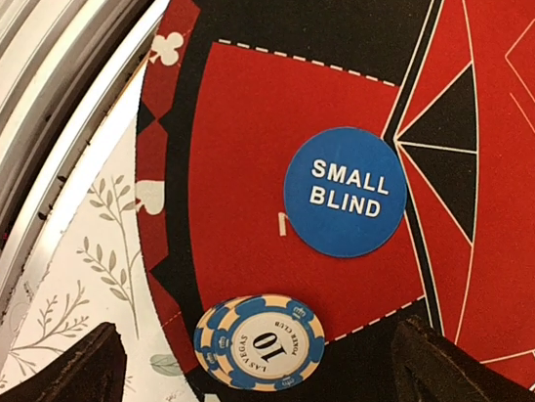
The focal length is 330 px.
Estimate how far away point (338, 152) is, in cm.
12.0
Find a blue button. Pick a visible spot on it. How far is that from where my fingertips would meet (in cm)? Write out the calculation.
Where the fingertips would meet: pixel (258, 342), depth ≈ 9.3 cm
Blue button: pixel (345, 189), depth ≈ 11.9 cm
Forward = object depth - fingertip depth = 11.9 - 9.3 = 2.6 cm
Right of the fingertips ≈ 3.2 cm
Down from the fingertips ≈ -4.6 cm
Total distance = √(forward² + right² + down²) = √(2.6² + 3.2² + (-4.6)²) = 6.2 cm
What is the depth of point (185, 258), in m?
0.12
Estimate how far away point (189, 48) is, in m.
0.13
